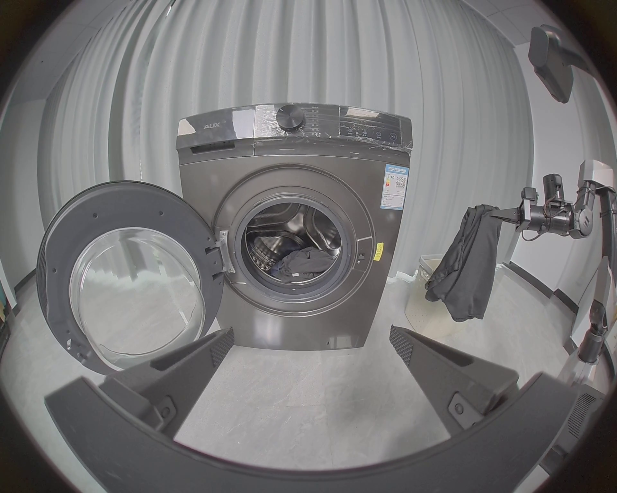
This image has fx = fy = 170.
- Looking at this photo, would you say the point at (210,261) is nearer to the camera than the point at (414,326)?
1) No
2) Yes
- 2
